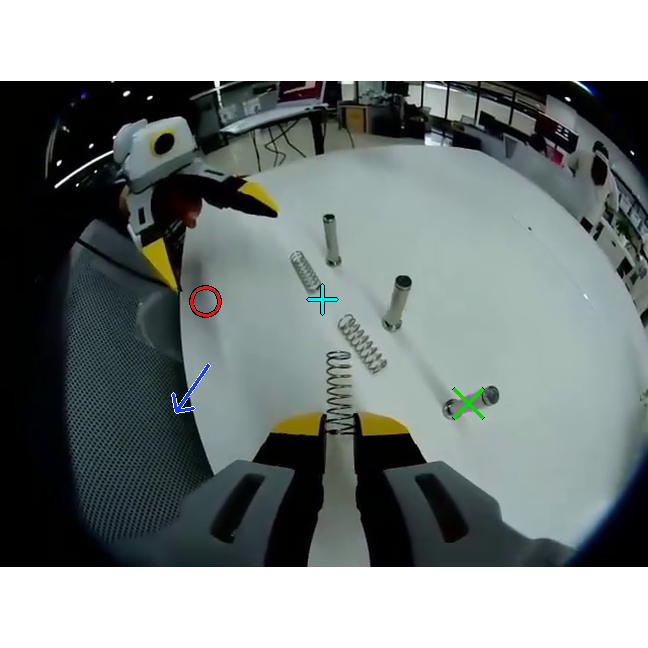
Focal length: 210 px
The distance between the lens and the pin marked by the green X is 4.4 inches.
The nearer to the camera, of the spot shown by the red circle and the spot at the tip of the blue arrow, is the spot at the tip of the blue arrow.
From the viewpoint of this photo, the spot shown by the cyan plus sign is 8.1 inches away.
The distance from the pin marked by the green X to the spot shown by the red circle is 10.8 inches.
